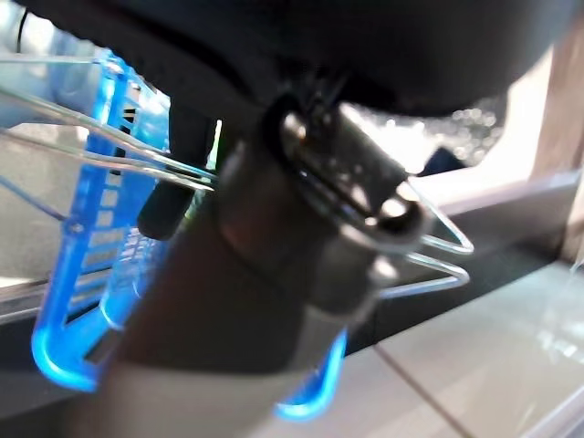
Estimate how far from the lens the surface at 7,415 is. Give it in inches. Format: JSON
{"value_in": 15.9}
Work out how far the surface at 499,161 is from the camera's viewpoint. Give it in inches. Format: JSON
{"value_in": 37.6}
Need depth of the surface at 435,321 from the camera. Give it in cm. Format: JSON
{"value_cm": 77.0}
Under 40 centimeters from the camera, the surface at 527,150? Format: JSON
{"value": false}
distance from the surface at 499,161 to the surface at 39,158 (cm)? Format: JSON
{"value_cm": 124.8}
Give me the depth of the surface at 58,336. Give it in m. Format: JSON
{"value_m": 0.224}
